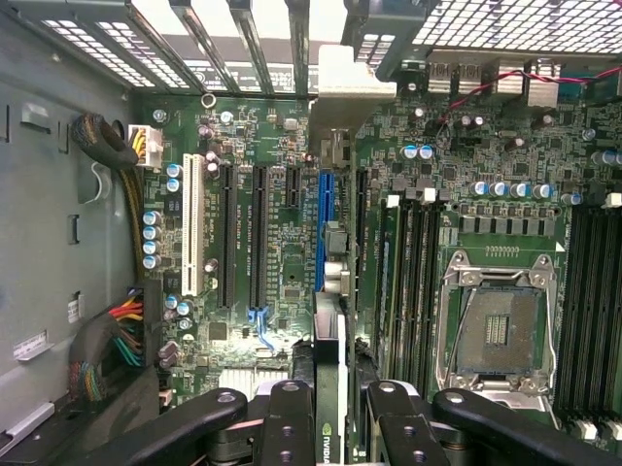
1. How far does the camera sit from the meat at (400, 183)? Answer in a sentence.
No meat in view, so I can't say.
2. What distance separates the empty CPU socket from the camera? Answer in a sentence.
The picture puts the empty CPU socket at a depth of 24.9 cm.
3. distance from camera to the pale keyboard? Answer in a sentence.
I don't see the pale keyboard anywhere in the frame.
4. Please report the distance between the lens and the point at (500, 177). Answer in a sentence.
The point at (500, 177) is at a depth of 24.2 cm.
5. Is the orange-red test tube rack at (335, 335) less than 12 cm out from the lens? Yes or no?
I don't see the orange-red test tube rack anywhere in the frame.
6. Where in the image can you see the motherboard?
(281, 244)
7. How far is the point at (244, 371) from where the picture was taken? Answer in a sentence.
The z-distance from the camera to the point at (244, 371) is 24.8 cm.
